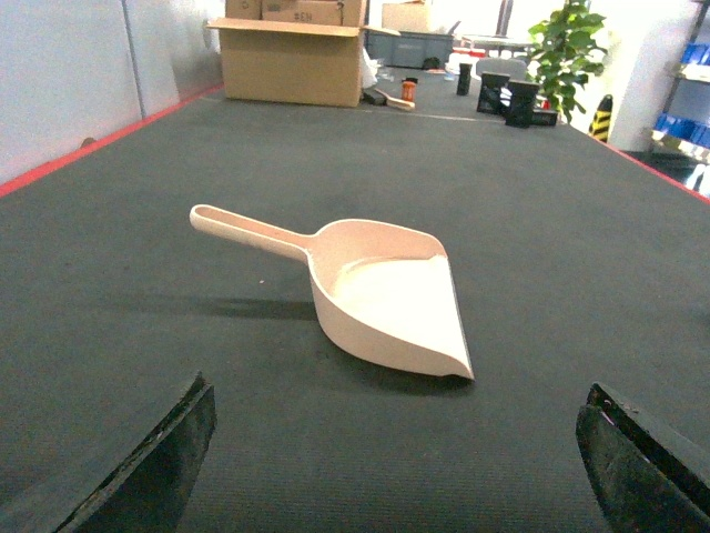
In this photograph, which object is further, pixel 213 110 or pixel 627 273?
pixel 213 110

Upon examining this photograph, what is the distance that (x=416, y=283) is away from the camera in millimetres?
537

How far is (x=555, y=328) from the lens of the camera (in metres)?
0.477

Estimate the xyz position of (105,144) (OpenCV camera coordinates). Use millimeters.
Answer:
(-644, -322, 1096)

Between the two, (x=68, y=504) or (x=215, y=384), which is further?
(x=215, y=384)

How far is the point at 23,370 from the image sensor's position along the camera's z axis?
0.388 meters

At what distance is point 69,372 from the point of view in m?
0.388

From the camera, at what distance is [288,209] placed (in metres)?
0.765

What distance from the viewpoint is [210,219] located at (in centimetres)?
43.7

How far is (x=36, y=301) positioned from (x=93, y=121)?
0.828 metres

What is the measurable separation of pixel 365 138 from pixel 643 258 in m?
0.860

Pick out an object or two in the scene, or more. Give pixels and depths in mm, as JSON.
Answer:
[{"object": "tray", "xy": [383, 293], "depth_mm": 514}]

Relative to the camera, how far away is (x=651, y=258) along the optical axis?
0.632 metres

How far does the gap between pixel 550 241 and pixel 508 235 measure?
0.205ft

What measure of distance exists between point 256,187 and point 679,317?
711mm

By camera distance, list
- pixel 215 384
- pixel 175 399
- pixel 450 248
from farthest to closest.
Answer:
pixel 450 248 > pixel 215 384 > pixel 175 399

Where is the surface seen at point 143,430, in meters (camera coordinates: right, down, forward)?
(-0.040, 0.028, 0.079)

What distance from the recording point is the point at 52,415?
0.347m
